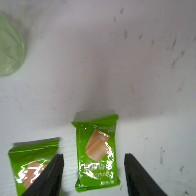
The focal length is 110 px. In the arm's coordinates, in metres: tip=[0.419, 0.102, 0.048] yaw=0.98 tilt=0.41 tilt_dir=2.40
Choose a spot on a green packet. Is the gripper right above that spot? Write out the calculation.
Green packet: at (96, 145)
Going straight down, the gripper lands at: (91, 145)
Offset right in the picture ~ 0.004 m
Offset up in the picture ~ 0.000 m
Picture right, in the arm's axes = (cos(yaw), sin(yaw)) = (cos(0.98), sin(0.98)) = (0.557, 0.830)
Picture up, in the arm's axes = (-sin(yaw), cos(yaw)) = (-0.830, 0.557)
Move = offset right * picture right + offset up * picture up = 0.004 * (0.557, 0.830) + 0.000 * (-0.830, 0.557) = (0.002, 0.003) m
Goal = tip + move = (0.419, 0.102) + (0.002, 0.003) = (0.421, 0.105) m
Distance to move = sqrt(0.002**2 + 0.003**2) = 0.004 m
Lined up (within 0.02 m)? 0.004 < 0.02, so yes
